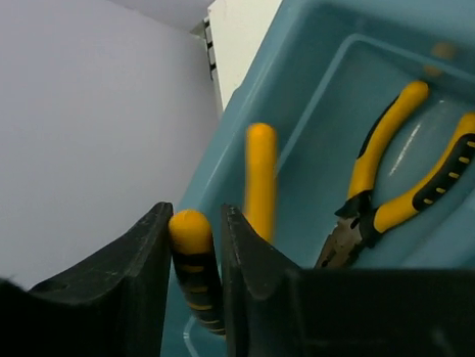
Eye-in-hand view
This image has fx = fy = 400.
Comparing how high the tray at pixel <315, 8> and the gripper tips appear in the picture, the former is higher.
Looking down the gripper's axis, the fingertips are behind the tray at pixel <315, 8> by 11.4 centimeters.
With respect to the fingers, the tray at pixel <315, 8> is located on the right.
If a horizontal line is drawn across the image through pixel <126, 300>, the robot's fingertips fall above it.
